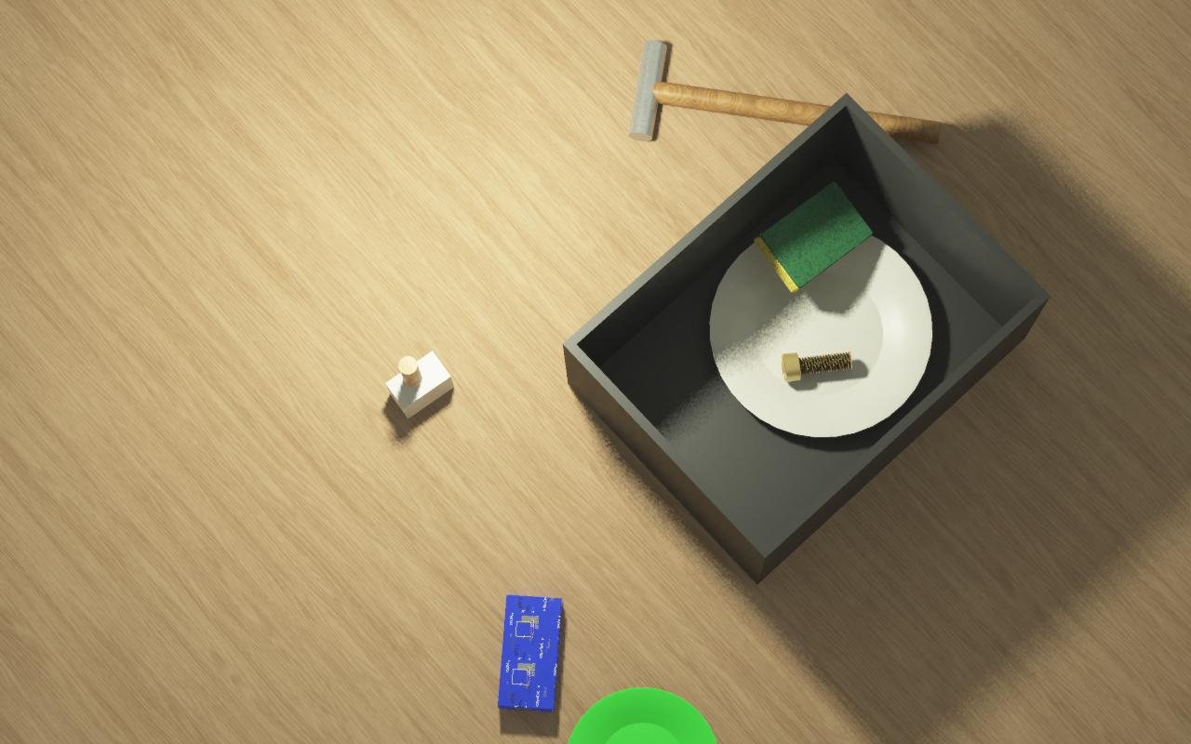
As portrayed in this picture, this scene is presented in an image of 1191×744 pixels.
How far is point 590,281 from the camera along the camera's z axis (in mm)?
2600

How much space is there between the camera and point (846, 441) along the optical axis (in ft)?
8.358

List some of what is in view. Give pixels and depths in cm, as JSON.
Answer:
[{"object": "sponge", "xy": [813, 236], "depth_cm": 253.6}, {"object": "plate", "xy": [818, 322], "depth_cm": 257.6}]

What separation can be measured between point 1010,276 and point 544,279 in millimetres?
512

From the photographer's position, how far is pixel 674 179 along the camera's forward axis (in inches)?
103.41

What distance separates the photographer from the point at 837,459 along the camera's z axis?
2.543 metres

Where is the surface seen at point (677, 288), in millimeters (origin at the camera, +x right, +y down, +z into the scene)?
(89, -90, 2557)

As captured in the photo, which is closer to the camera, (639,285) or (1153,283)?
(639,285)

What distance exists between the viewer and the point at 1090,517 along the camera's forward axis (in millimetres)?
2525

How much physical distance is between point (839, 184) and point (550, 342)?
0.367 m

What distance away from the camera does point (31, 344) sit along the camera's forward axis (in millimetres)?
2596

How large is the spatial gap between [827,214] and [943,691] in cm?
52.2

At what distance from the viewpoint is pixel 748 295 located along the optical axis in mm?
2579

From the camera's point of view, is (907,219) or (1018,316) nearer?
(1018,316)

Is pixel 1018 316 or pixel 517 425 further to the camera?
pixel 517 425

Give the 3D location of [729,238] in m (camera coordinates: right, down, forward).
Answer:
(0.145, -0.144, 2.553)

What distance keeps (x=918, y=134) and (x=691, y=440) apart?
42.5cm

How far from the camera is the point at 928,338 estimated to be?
2.551 m
